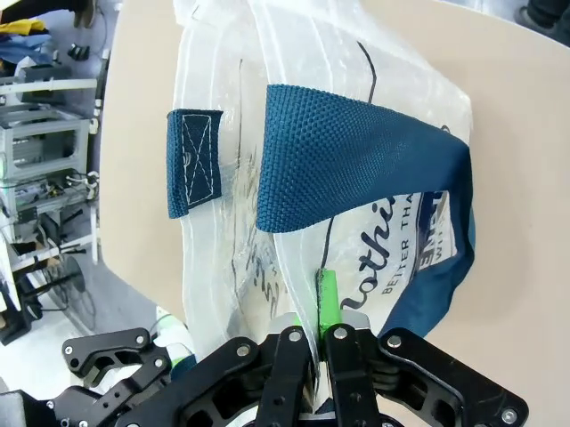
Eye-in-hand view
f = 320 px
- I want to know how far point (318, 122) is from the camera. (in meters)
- 0.089 meters
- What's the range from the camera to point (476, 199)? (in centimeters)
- 31.7 centimeters
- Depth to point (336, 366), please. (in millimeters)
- 88 millimeters
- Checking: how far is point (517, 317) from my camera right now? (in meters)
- 0.303 meters
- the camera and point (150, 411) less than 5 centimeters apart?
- no
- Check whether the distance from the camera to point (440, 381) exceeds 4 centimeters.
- yes
